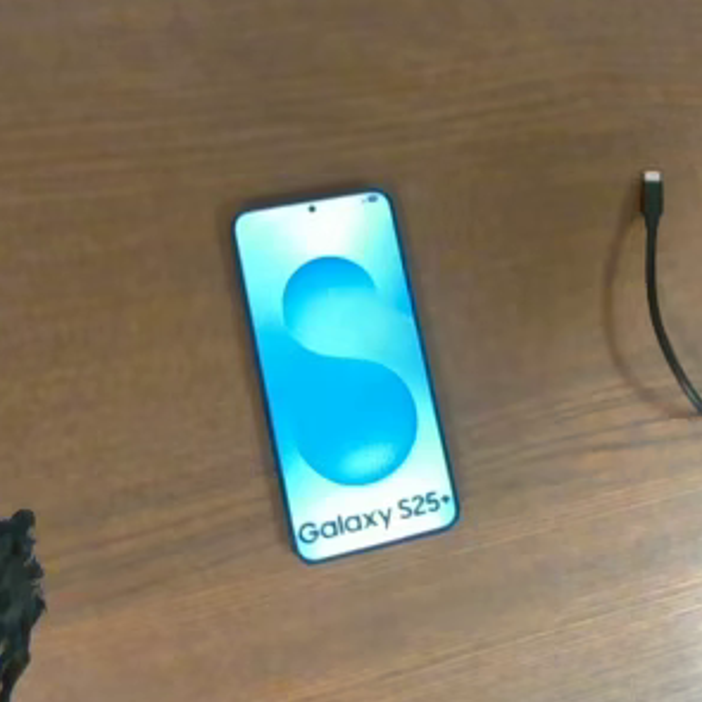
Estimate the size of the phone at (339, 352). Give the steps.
Physical size ≈ 15.8 cm
Endpoints: (307, 200), (380, 545)
Size in the image = sqrt((380 - 307)^2 + (545 - 200)^2) = 353 px
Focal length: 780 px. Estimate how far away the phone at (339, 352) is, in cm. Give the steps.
Distance from the camera = focal length * physical size / size in the image = 780 * 15.8 / 353 = 34.9 cm
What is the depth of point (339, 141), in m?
0.371
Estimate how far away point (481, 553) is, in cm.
35.4
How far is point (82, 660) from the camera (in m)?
0.314
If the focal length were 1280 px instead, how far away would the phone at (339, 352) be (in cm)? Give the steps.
Distance from the camera = focal length * physical size / size in the image = 1280 * 15.8 / 353 = 57.3 cm
